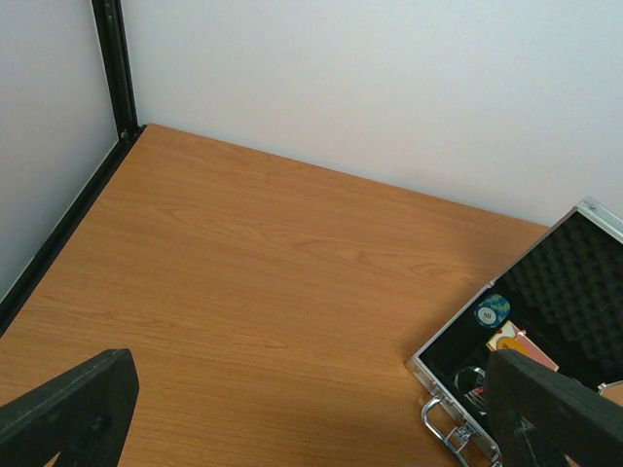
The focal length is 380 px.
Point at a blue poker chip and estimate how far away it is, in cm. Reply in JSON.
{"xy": [492, 310], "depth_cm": 57.7}
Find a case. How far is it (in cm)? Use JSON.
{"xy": [559, 296], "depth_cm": 52.1}
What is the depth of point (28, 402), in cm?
6.5
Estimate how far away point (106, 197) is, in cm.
57.8
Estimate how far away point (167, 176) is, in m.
0.64
